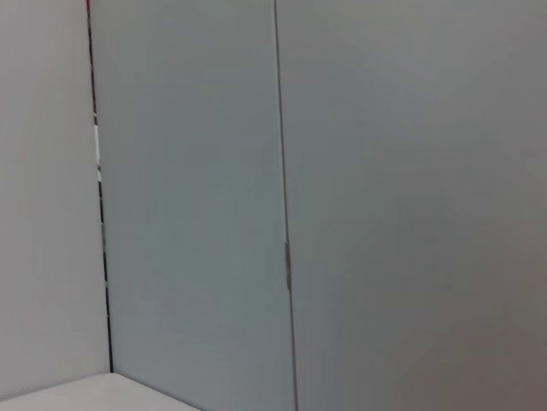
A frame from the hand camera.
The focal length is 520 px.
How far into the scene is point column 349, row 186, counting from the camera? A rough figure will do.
45 centimeters.
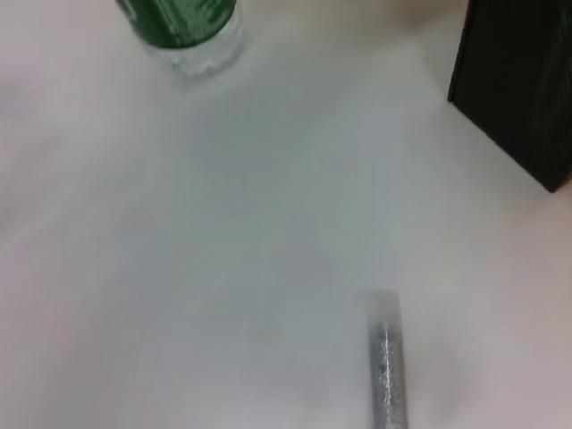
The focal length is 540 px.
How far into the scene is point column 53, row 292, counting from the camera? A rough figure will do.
28 centimeters.
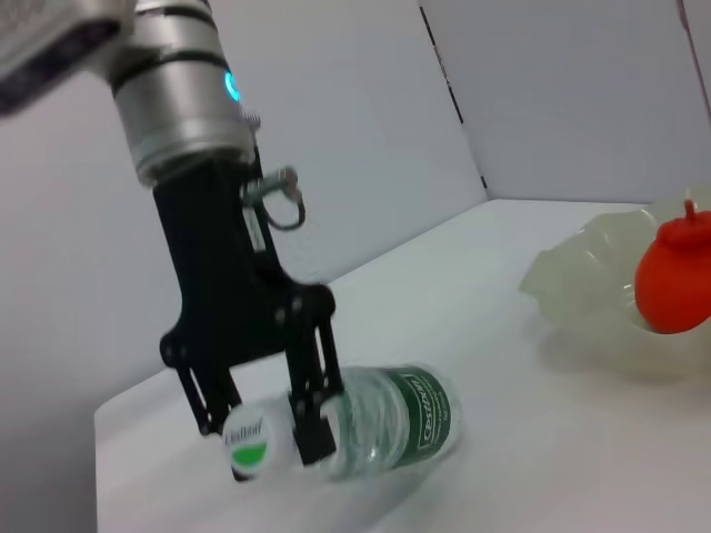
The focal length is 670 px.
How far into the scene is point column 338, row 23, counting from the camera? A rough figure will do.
86 centimeters.
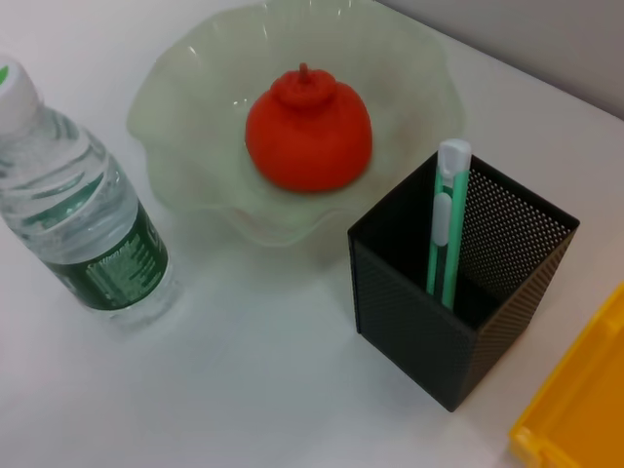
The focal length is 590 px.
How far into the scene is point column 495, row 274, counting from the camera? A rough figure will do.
33 centimeters.
